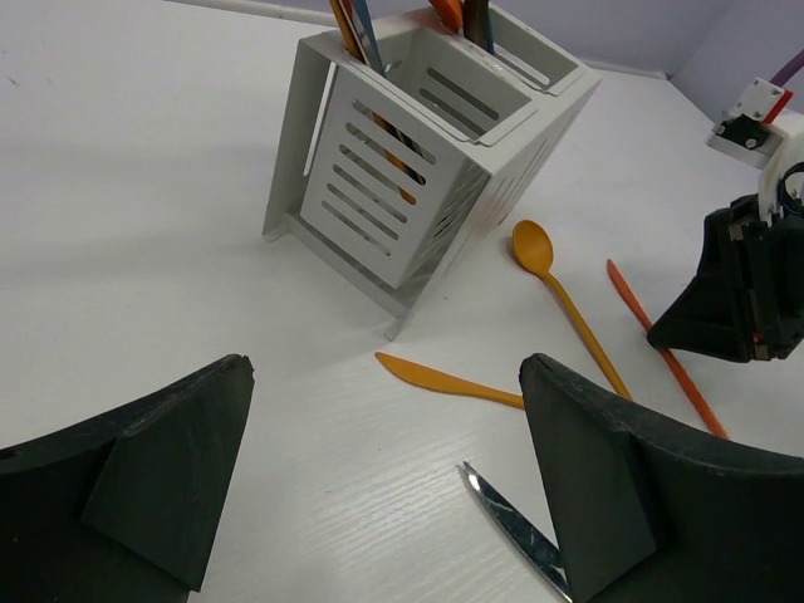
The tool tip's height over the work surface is 113 mm.
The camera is 234 mm above the work surface.
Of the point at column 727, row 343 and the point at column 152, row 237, the point at column 727, row 343 is higher.
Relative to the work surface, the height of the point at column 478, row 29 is 135 mm.
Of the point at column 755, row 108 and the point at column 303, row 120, the point at column 303, row 120 is lower.
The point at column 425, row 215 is 83 mm above the work surface.
